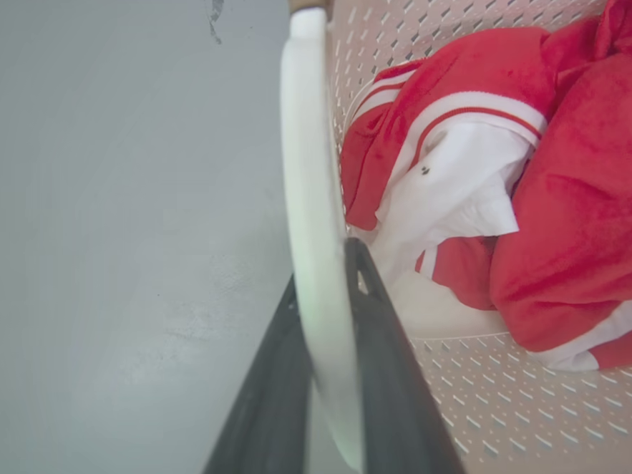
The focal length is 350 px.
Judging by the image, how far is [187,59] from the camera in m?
0.276

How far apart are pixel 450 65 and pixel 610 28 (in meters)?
0.096

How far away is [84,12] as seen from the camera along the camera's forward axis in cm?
28.0

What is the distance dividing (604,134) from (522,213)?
0.191 ft

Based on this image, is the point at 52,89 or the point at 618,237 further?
the point at 52,89

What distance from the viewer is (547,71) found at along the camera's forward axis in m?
0.185

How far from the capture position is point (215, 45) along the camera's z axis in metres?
0.272

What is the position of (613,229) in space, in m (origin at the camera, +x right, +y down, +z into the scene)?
(0.157, -0.004, 0.170)

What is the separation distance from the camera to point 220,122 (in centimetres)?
27.7

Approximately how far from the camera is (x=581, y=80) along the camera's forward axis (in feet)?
0.578

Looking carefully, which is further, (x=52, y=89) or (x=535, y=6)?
(x=52, y=89)

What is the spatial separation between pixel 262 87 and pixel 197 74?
0.172ft

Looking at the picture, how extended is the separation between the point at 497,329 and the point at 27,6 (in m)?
0.438

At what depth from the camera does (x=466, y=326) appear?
0.738 feet

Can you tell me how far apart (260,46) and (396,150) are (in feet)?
0.464

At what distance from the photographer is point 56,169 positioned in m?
0.294

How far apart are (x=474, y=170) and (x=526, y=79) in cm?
6.1

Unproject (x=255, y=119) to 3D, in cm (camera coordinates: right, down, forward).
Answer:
(-4.6, -9.1, 27.3)

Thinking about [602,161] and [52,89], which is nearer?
[602,161]

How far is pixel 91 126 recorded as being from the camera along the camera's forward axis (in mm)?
288

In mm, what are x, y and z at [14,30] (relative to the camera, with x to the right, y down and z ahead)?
(-247, -169, 287)
